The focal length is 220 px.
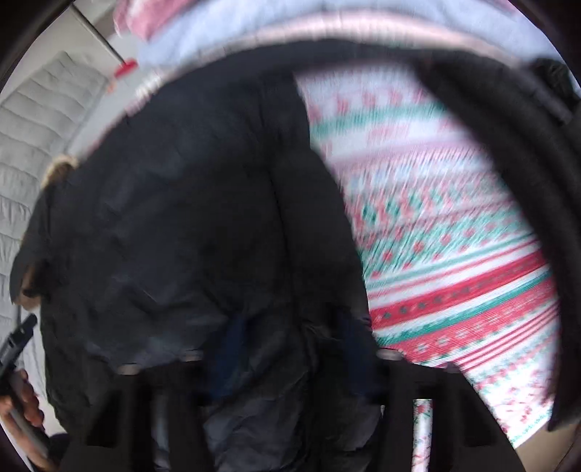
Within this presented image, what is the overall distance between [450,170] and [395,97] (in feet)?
0.340

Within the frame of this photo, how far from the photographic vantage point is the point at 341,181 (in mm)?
169

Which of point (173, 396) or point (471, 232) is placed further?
point (471, 232)

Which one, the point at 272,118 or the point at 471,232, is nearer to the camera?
the point at 471,232

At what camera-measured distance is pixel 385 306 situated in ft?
0.450

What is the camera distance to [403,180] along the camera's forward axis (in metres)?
0.154

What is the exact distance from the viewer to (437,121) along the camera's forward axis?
0.157 m

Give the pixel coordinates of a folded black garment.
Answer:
[527,163]

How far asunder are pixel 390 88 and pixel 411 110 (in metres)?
0.044

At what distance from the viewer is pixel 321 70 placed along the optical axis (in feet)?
0.700

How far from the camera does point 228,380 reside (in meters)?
0.069

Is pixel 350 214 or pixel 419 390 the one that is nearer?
pixel 419 390

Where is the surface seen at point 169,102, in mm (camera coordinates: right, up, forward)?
(-181, 225, 241)

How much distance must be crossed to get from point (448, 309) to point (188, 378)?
0.496 ft

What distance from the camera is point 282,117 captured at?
0.627 ft

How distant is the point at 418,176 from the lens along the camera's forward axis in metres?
0.150

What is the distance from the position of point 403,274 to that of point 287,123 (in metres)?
0.166

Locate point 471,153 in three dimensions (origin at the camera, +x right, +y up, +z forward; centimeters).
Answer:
(16.5, 9.2, 14.0)
